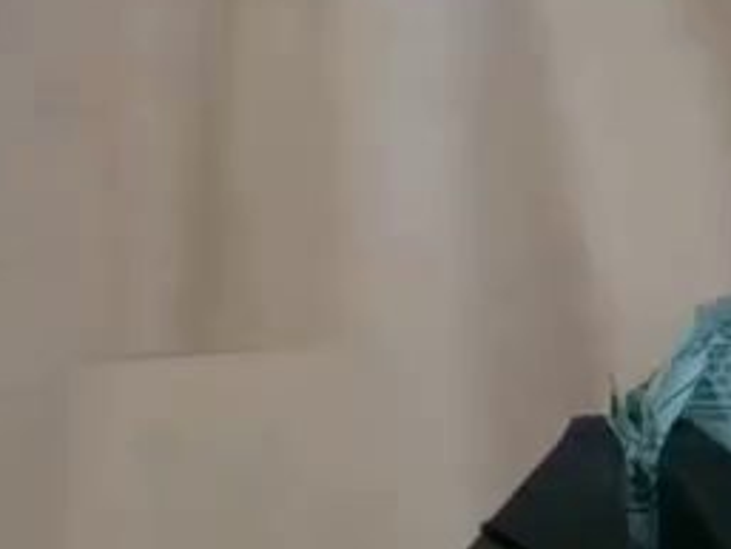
Which object has the greater depth, the surface at <109, 504> or the surface at <325, 211>? Return JSON. Answer: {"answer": "surface at <325, 211>"}
How far away does the surface at <217, 308> sit from the point where this was shot? Measure in cm. Return JSON. Answer: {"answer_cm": 17.9}
Using depth, how far is the surface at <524, 470> from the surface at <109, 504>? Measure in cm. Return JSON. Answer: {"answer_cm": 7.0}
